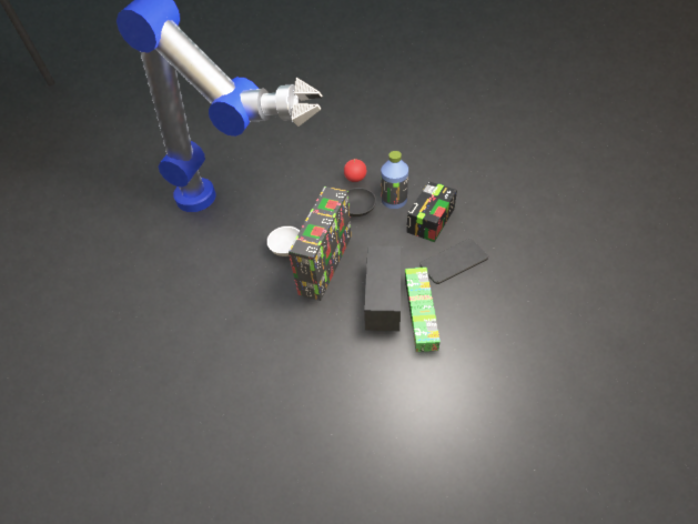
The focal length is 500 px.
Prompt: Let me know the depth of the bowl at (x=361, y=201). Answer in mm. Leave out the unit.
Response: 1348

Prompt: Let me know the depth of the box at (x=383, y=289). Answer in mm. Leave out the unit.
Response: 1067

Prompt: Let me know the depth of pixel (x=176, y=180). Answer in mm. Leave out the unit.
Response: 1288

